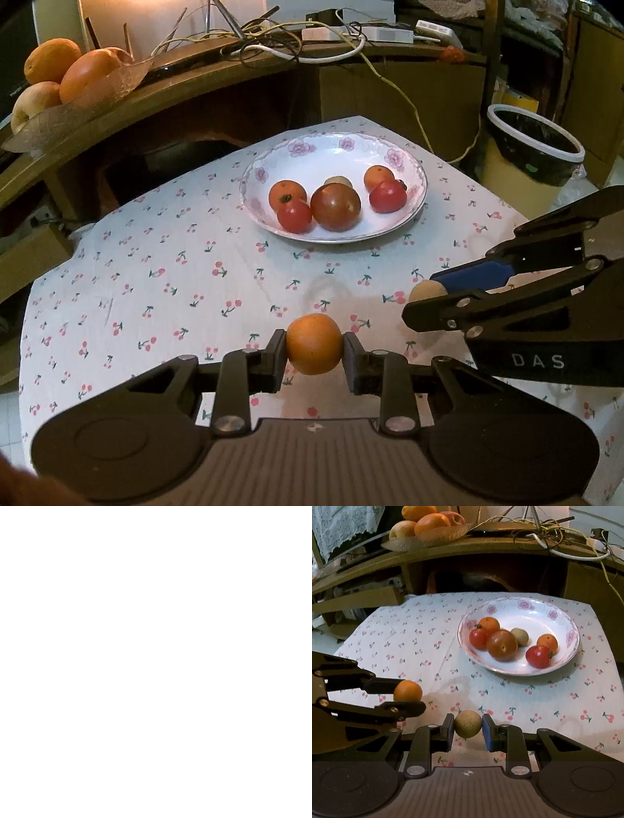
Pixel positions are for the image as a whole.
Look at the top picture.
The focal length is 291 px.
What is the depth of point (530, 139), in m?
0.40
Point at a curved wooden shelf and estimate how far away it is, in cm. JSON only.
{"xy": [218, 78], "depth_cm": 28.8}
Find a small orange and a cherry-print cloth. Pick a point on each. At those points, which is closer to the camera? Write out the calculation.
Small orange: pixel (314, 343), depth: about 14.0 cm
Cherry-print cloth: pixel (188, 250), depth: about 26.9 cm
Comparison: 14.0 < 26.9
Closer: small orange
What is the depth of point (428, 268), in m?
0.23
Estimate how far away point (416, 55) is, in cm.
40.2
